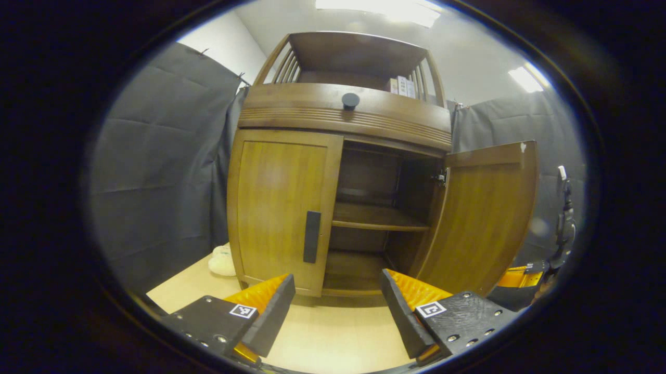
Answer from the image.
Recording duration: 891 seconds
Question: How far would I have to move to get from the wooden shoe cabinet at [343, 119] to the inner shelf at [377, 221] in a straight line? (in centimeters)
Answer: Looks like 33.2 cm.

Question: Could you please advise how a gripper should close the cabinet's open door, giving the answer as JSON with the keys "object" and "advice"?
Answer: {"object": "open cabinet door", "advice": "Push gently on the outer face near the free edge, following the hinge's arc, and keep the fingers clear of the gap as it shuts."}

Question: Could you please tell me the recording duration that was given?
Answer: The recording duration given is 891 seconds.

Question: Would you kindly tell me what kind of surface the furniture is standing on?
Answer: A light wood-coloured surface

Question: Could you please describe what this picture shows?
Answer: A fisheye view shows a two-jawed gripper in front of a brown wooden cabinet with its right door open, its left door closed and dark curtains on either side.

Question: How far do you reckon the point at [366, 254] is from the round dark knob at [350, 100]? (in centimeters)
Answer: Around 79.9 cm.

